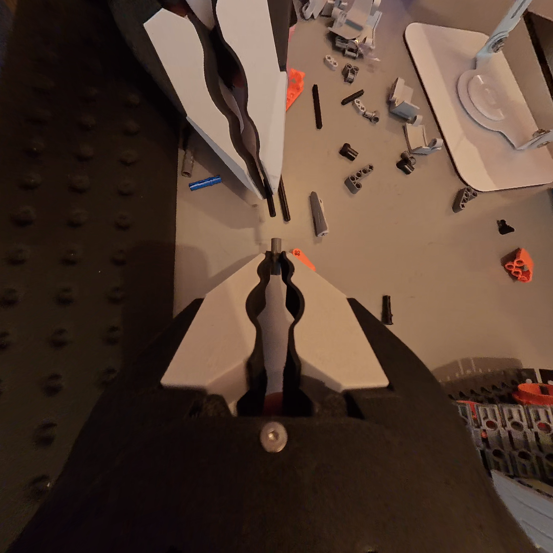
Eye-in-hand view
The distance between the lens and the grey panel seen at <318, 214> is 18.7 cm.
Of the black studded mat seen at <75, 209> and the blue pin seen at <205, 183>, the lower depth value goes to the black studded mat.
From the camera's viewpoint, the farther of pixel <19, 198> and pixel <54, 50> is pixel <54, 50>.
As for pixel <408, 312> and the black rod seen at <271, 206>, the farther away is pixel <408, 312>.
From the black studded mat seen at <75, 209> to the grey panel seen at <318, 214> it is 15.8 cm.
Relative to the camera, pixel <333, 212> sits at a depth of 20.1 cm.
The distance between the lens and pixel <16, 418> is 10.7 cm.
